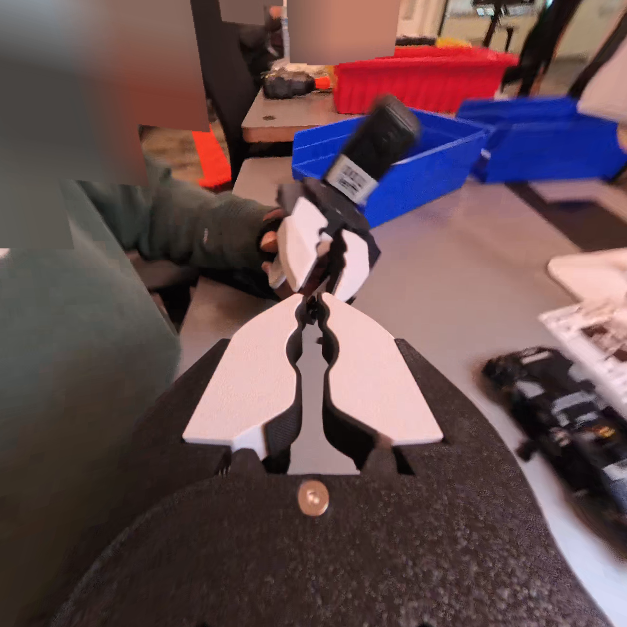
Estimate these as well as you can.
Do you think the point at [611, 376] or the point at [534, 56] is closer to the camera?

The point at [611, 376], it seems.

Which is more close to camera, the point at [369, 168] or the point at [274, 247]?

That's the point at [274, 247].

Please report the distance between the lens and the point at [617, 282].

About 13.4in from the camera.

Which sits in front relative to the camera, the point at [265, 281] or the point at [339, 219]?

The nearer one is the point at [339, 219].

